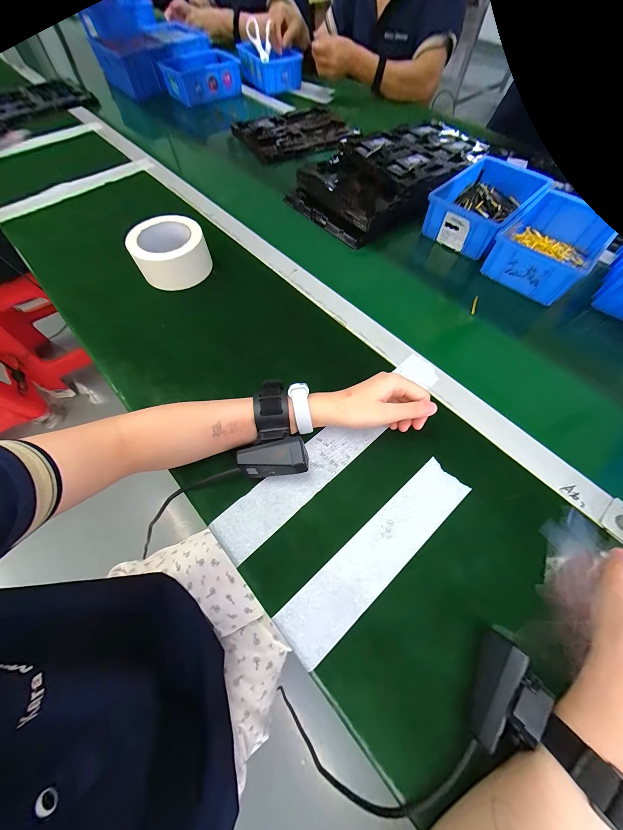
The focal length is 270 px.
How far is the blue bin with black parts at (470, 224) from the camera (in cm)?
49.3
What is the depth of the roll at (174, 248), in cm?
43.3
